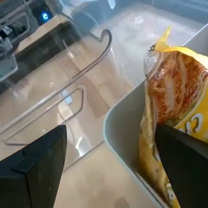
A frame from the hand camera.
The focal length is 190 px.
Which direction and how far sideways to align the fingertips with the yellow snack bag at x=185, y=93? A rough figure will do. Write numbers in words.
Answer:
right thirty-four millimetres
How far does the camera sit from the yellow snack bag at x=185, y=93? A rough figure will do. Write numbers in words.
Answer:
ninety-four millimetres
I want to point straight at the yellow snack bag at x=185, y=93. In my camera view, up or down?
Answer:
up
